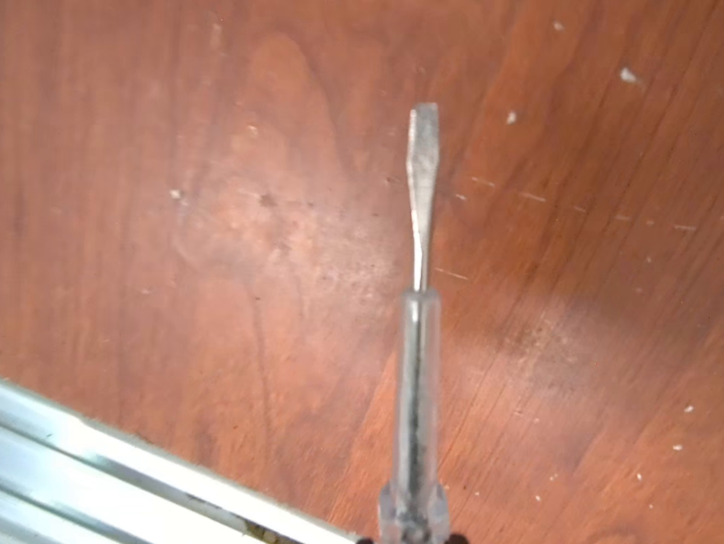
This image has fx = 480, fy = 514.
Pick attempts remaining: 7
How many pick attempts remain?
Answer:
There are 7 pick attempts remaining.
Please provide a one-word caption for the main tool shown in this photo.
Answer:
Screwdriver
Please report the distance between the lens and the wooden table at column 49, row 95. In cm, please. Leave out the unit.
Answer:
14.5
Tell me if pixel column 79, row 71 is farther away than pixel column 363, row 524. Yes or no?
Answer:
no
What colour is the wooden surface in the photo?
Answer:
The wooden surface is reddish-brown.
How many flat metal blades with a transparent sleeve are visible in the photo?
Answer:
There is one such blade visible.
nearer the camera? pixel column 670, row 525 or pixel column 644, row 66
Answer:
pixel column 644, row 66
